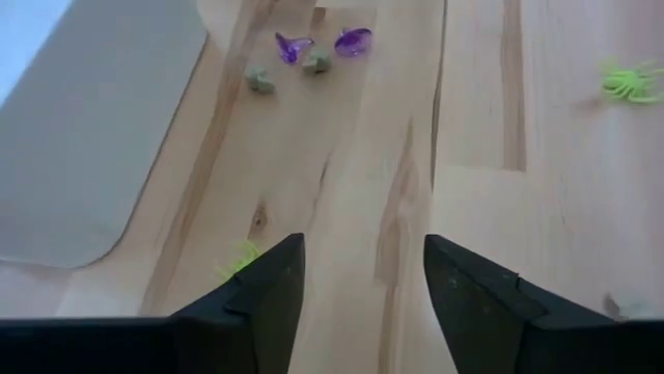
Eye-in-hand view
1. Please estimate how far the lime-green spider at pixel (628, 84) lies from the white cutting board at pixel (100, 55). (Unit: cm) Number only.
25.7
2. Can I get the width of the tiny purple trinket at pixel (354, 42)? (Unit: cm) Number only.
2.1
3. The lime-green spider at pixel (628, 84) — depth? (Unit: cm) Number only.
17.2
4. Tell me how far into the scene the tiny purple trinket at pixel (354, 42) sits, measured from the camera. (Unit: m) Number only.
0.209
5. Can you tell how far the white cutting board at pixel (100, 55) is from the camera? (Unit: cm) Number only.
14.6
